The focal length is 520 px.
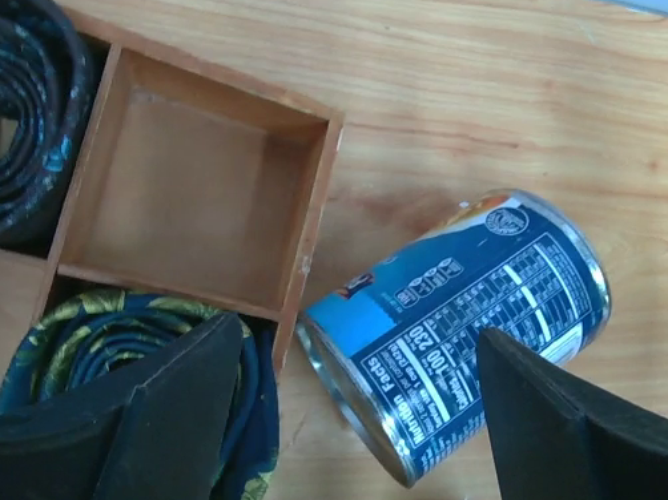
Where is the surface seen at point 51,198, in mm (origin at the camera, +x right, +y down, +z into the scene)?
(-92, -17, 173)

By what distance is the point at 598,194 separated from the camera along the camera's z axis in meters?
0.306

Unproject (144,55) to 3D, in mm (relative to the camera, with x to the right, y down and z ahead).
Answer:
(-69, -71, 195)

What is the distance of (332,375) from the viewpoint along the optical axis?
236mm

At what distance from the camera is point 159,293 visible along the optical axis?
0.192 meters

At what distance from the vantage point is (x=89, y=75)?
7.03 inches

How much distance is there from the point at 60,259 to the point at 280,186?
0.102m

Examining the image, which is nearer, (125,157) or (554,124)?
(125,157)

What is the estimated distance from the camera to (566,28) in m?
0.304

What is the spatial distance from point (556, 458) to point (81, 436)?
0.243 feet

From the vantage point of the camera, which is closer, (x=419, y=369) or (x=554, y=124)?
(x=419, y=369)

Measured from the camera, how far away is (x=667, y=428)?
74 millimetres

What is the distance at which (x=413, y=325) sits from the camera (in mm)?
187

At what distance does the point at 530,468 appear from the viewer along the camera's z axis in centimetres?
9.9

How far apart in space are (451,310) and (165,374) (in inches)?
4.66

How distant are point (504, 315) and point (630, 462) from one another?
0.131 meters

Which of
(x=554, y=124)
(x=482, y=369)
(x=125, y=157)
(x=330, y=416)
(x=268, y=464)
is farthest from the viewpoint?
(x=554, y=124)

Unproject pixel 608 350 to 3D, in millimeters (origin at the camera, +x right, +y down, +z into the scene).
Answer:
(167, 61, 304)

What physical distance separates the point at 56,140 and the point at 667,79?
0.348 meters

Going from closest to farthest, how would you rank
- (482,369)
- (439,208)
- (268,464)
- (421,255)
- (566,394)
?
(566,394), (482,369), (268,464), (421,255), (439,208)

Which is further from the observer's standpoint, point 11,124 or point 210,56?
point 210,56

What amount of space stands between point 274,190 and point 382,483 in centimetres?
15.8

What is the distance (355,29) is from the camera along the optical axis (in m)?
0.268
